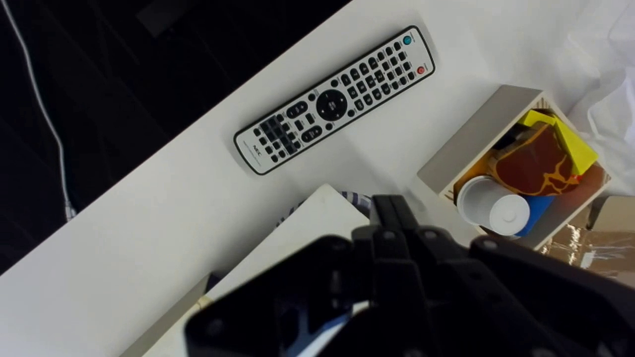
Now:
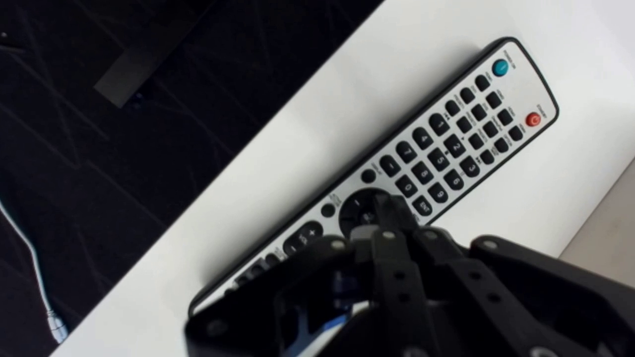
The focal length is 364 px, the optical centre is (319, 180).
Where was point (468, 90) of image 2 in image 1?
[389, 48]
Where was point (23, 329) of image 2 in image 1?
[41, 213]
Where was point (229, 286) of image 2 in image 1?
[256, 127]
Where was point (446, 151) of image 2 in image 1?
[375, 78]
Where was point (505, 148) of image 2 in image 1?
[404, 83]
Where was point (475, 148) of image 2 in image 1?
[389, 79]
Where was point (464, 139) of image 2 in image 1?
[385, 73]
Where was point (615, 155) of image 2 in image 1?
[470, 103]
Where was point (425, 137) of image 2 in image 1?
[365, 68]
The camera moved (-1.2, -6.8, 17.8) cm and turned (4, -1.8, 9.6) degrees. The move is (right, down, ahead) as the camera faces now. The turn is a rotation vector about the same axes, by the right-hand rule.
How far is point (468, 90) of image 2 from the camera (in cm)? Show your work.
In image 1: (389, 48)
Lens distortion: small
Without the rotation = (389, 48) rotated by (-4, 1.8, -9.6) degrees = (379, 65)
Shift in x = 379 - 468 = -89 px
Pixels from centre = 379 - 319 = 60 px
Depth = (focal length × move right - pixels from centre × move ahead) / shift = (364 × (-1.2) - 60 × 17.8) / (-89) = (-436.8 - 1068) / (-89) = -1504.8 / (-89) = 16.9 cm
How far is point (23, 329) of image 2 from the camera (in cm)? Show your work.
In image 1: (41, 213)
Lens distortion: small
Without the rotation = (41, 213) rotated by (-4, 1.8, -9.6) degrees = (66, 282)
Shift in y = 282 - 329 = -47 px
Pixels from centre = 282 - 180 = 102 px
Depth = (focal length × move down - pixels from centre × move ahead) / shift = (364 × (-6.8) - 102 × 17.8) / (-47) = (-2475.2 - 1815.6) / (-47) = -4290.8 / (-47) = 91.3 cm
